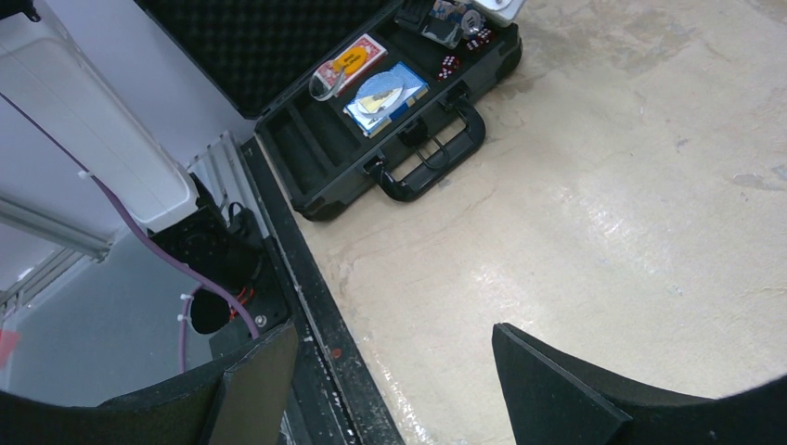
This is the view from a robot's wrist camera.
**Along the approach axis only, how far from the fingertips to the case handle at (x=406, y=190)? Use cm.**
28.4 cm

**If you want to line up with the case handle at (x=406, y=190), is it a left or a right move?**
right

